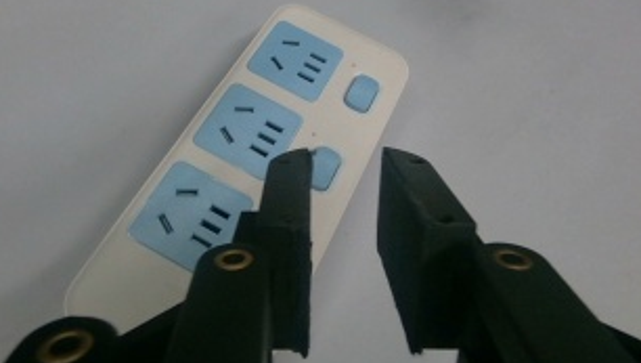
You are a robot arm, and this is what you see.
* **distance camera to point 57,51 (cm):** 21.2
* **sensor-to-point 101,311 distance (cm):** 14.7
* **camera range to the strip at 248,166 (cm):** 17.6
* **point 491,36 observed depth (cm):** 27.1
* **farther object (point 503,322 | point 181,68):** point 181,68
